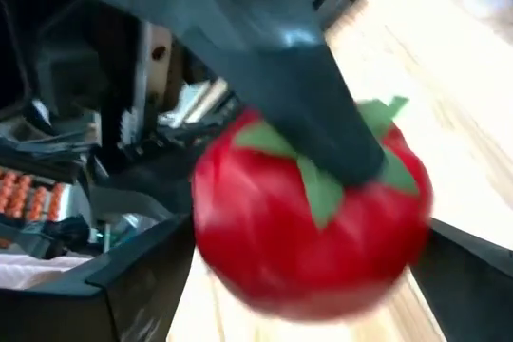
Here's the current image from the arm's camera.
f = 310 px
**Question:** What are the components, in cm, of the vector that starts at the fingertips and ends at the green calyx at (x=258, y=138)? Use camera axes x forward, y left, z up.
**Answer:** (-3.4, 1.3, 2.7)

